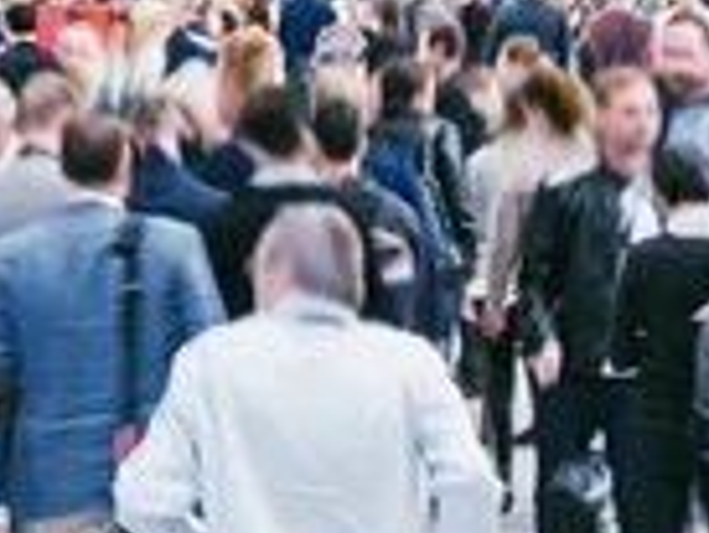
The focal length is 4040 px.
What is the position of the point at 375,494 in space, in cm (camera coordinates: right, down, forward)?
(4, 39, 698)

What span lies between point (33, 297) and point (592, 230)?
2.73m

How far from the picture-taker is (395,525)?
276 inches

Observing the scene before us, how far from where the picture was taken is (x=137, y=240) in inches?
334

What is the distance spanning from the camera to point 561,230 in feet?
36.0

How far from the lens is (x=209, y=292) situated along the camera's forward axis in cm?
855

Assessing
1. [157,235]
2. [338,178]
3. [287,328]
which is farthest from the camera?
[338,178]

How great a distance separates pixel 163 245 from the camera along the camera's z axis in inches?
334

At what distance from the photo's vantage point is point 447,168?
13.4 metres

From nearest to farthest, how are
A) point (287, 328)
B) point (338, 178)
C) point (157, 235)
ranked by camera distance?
point (287, 328) → point (157, 235) → point (338, 178)

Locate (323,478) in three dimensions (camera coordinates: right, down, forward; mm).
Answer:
(-53, 365, 6965)

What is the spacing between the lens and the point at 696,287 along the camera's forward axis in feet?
32.2

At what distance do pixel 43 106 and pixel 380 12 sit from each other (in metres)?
8.35

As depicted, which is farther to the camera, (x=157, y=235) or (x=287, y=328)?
(x=157, y=235)

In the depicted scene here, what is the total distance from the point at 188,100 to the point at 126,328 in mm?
4524

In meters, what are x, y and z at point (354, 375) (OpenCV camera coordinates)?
(0.00, 0.19, 6.96)

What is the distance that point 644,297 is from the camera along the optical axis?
32.4ft

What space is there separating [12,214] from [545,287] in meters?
1.61

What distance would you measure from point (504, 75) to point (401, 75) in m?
0.43

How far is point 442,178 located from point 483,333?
2.39ft

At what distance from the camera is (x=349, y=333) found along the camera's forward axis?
7046 millimetres

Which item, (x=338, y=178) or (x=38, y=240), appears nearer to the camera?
(x=38, y=240)
